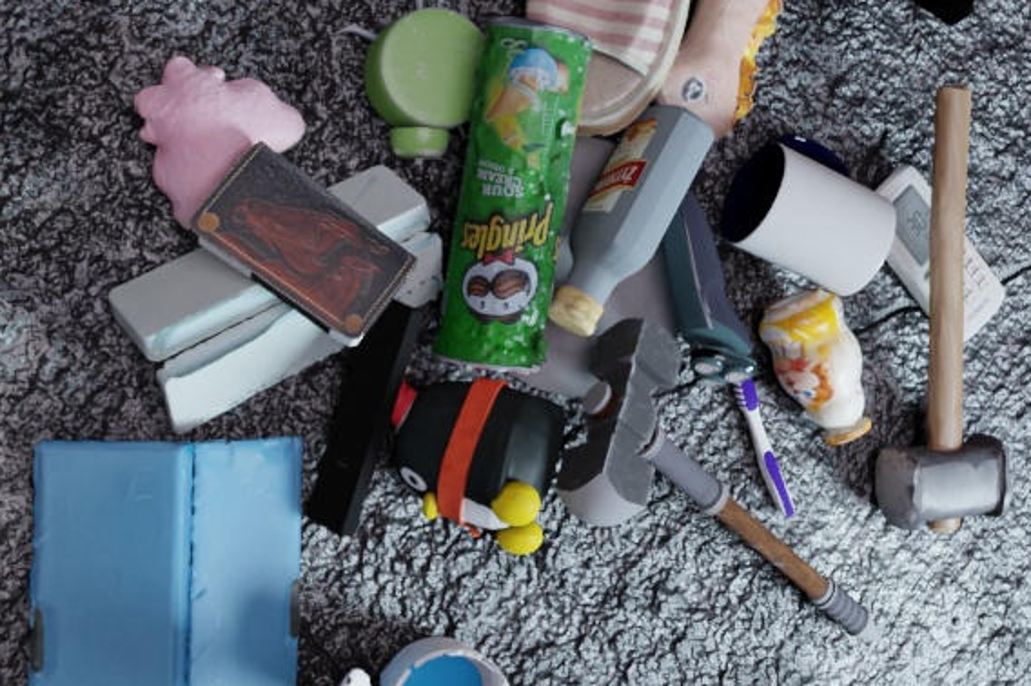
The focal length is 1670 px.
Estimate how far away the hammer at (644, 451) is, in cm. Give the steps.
Edge pixels: (633, 319), (854, 635)
Actual size parallel to the image plane ≈ 26.6 cm
Size in the image = √((854 - 633)² + (635 - 319)²) = 386 px
Depth = focal length × actual size / size in the image = 1670 × 26.6 / 386 = 115.1 cm
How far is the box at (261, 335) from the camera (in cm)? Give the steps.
Edge pixels: (142, 355), (429, 211)
Actual size parallel to the image plane ≈ 20.2 cm
Size in the image = √((429 - 142)² + (355 - 211)²) = 321 px
Depth = focal length × actual size / size in the image = 1670 × 20.2 / 321 = 105.1 cm
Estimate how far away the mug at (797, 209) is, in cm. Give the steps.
Edge pixels: (732, 183), (888, 257)
Actual size parallel to the image plane ≈ 12.4 cm
Size in the image = √((888 - 732)² + (257 - 183)²) = 173 px
Depth = focal length × actual size / size in the image = 1670 × 12.4 / 173 = 119.7 cm
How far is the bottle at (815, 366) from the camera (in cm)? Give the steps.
Edge pixels: (791, 294), (851, 441)
Actual size parallel to the image plane ≈ 11.3 cm
Size in the image = √((851 - 791)² + (441 - 294)²) = 159 px
Depth = focal length × actual size / size in the image = 1670 × 11.3 / 159 = 118.7 cm
